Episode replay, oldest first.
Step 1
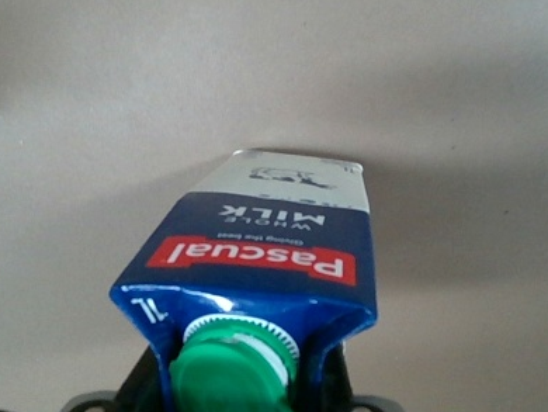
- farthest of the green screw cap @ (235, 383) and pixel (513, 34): Pixel (513, 34)
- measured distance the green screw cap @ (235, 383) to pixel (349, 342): 24.3 centimeters
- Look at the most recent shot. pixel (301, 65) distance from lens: 32.1 centimeters
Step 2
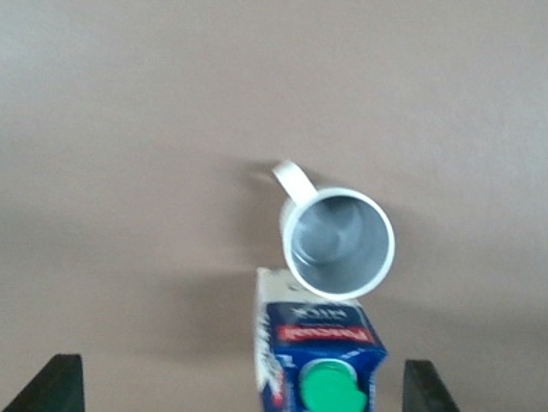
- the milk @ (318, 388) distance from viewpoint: 31.2 centimeters
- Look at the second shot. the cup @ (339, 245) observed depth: 50.1 centimeters
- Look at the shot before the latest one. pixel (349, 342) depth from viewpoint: 35.9 centimeters
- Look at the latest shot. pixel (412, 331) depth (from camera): 52.0 centimeters
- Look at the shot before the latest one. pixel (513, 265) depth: 33.8 centimeters
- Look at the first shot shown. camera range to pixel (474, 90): 31.6 centimeters
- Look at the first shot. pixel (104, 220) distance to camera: 35.4 centimeters
